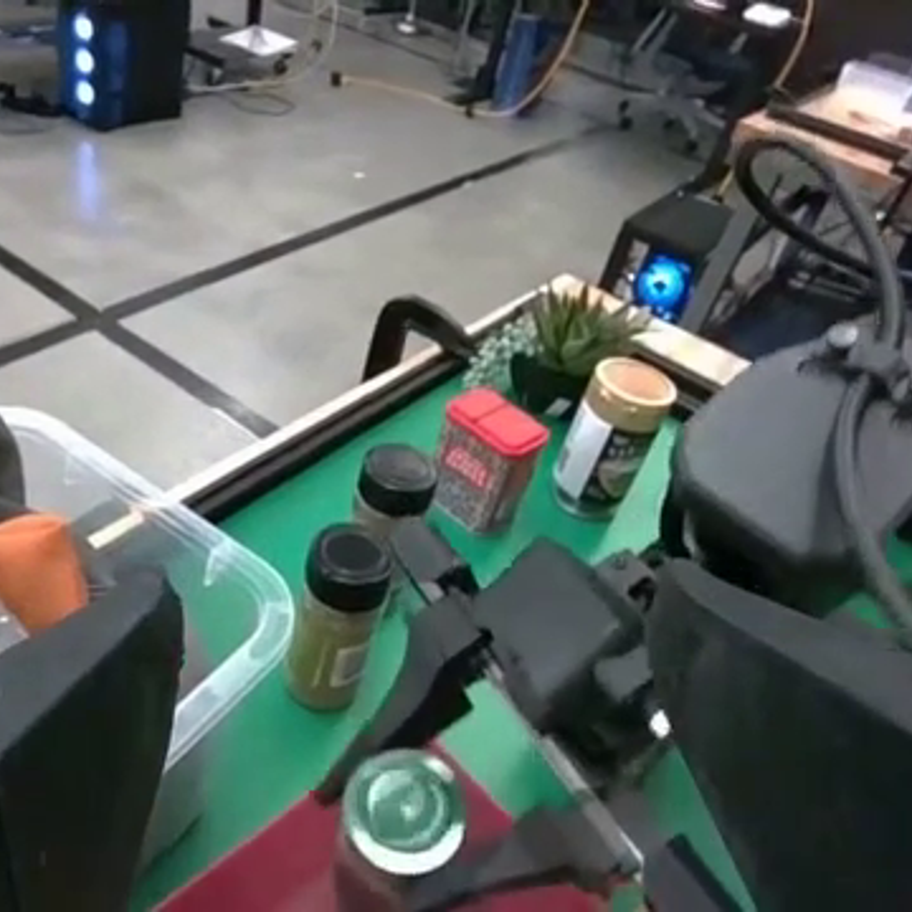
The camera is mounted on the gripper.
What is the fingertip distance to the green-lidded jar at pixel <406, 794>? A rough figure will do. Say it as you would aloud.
twenty-two centimetres

